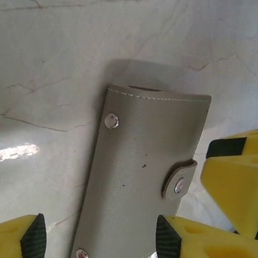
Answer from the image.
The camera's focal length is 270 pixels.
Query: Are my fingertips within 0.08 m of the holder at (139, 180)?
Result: yes
